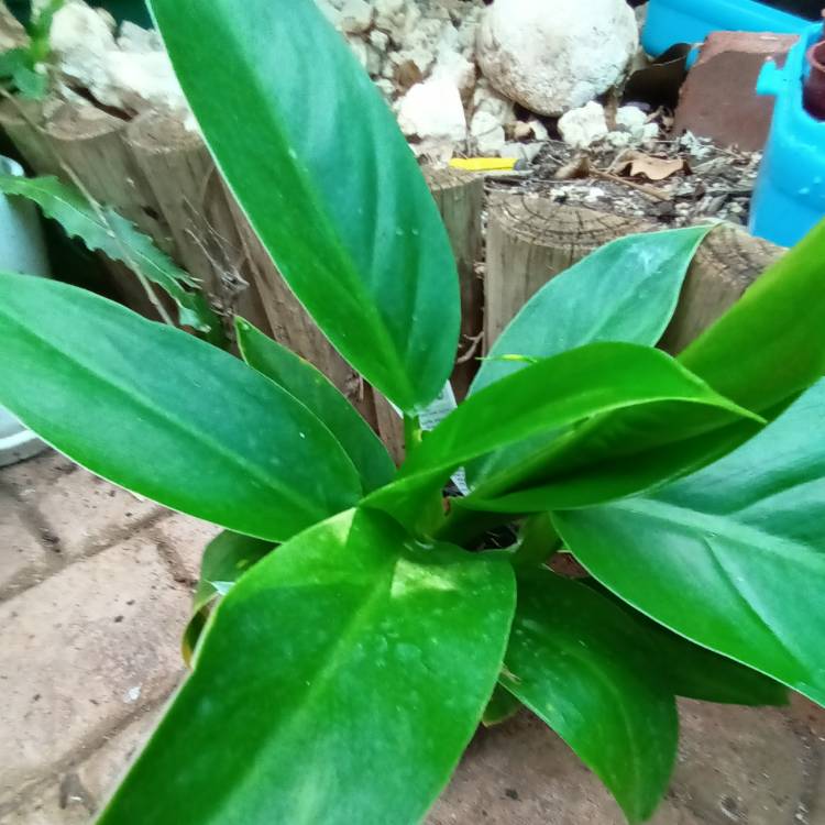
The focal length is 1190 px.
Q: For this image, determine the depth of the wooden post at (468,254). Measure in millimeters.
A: 777 mm
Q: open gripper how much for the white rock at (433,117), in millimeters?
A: 64 mm
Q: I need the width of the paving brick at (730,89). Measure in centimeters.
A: 10.8 cm
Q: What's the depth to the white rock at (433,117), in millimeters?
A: 1156 mm
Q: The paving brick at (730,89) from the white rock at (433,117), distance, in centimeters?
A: 28.1 cm
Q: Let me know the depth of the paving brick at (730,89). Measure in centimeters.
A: 111.4 cm
